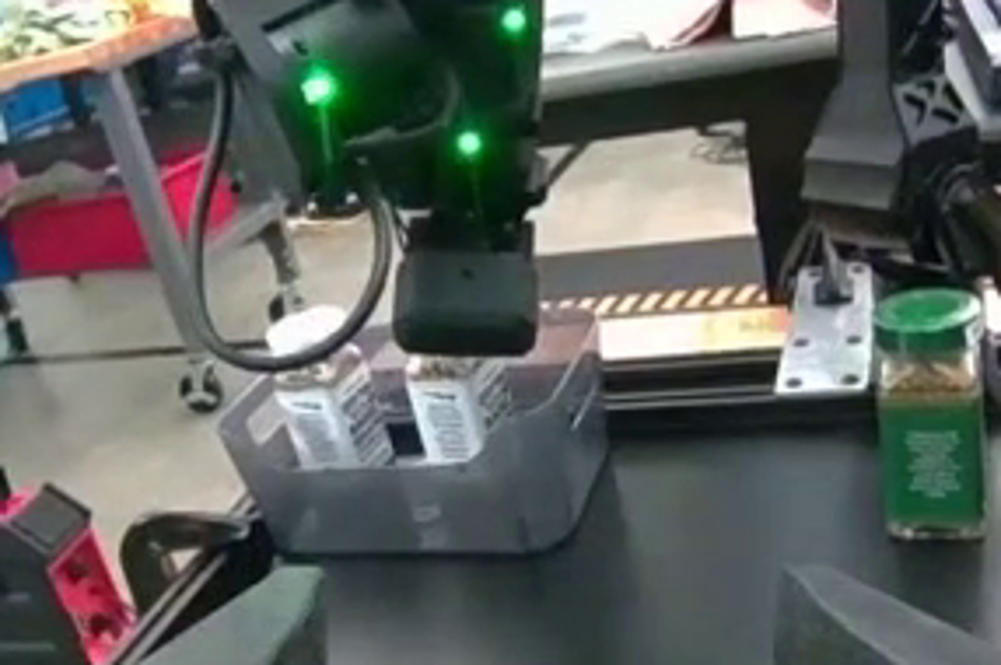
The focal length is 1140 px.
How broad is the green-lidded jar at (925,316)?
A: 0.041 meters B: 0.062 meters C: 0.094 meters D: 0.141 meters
A
